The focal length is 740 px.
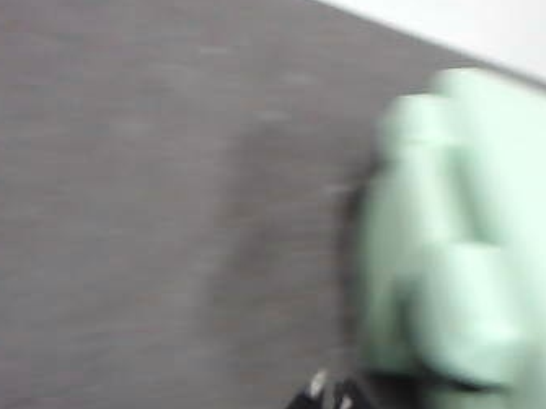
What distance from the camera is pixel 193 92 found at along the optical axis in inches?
18.23

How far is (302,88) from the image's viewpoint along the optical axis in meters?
0.525

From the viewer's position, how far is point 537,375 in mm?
224

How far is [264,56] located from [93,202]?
9.65 inches

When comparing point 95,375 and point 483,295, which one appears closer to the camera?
point 483,295

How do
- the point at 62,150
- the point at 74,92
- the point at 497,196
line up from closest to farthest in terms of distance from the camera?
the point at 497,196 → the point at 62,150 → the point at 74,92

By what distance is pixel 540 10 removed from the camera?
713 mm

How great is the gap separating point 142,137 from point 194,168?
34mm

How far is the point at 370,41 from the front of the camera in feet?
2.146

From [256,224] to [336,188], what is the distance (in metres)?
0.074

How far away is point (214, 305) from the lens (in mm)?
312

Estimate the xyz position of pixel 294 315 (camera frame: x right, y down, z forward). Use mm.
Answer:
(9, 49, 324)

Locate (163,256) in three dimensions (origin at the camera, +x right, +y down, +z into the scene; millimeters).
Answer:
(-48, 23, 328)

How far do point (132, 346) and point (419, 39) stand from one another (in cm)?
51.8

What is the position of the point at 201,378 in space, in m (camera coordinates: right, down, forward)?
(-0.027, 0.065, 0.278)

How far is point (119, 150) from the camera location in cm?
38.3

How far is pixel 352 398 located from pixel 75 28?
0.415 metres

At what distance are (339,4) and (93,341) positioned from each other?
513 mm

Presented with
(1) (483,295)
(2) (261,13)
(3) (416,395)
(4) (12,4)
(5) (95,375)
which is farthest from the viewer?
(2) (261,13)

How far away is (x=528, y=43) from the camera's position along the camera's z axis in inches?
28.79

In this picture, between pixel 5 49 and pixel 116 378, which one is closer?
pixel 116 378

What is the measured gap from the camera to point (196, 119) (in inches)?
17.15

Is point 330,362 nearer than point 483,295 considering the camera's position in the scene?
No
